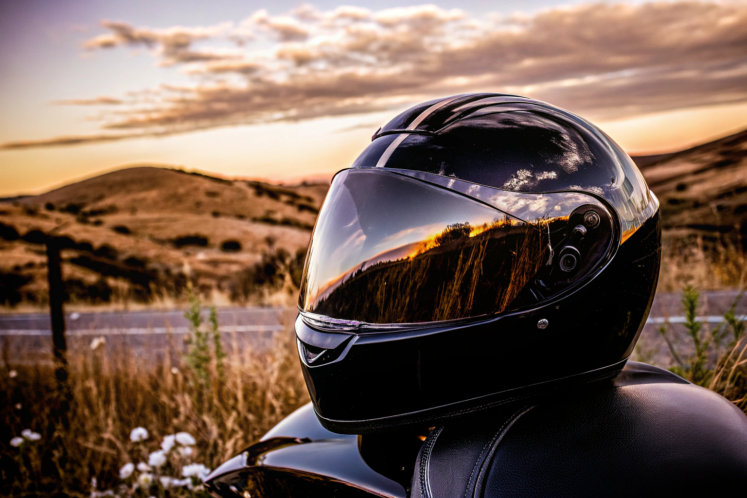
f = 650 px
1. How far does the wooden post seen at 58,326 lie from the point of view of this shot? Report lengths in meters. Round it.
approx. 3.5 m
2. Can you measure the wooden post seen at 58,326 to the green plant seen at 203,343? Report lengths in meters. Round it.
approx. 1.2 m
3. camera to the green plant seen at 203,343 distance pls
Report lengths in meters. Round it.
approx. 2.8 m
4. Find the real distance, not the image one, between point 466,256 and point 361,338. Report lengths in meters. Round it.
approx. 0.3 m
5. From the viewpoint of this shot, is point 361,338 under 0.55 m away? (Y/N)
N
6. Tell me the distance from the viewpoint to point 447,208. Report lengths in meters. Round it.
approx. 1.3 m
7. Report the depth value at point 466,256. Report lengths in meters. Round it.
approx. 1.3 m
